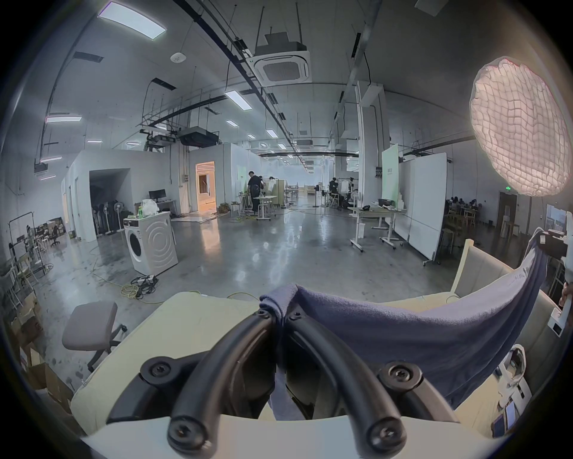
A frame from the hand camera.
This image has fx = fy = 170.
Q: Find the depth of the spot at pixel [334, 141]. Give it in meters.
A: The depth is 6.67 m.
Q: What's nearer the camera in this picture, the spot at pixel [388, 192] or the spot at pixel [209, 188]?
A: Closer: the spot at pixel [388, 192]
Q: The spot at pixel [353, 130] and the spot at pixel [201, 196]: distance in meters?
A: Around 7.17 m, point to point.
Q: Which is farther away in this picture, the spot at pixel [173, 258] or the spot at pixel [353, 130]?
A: The more distant is the spot at pixel [353, 130].
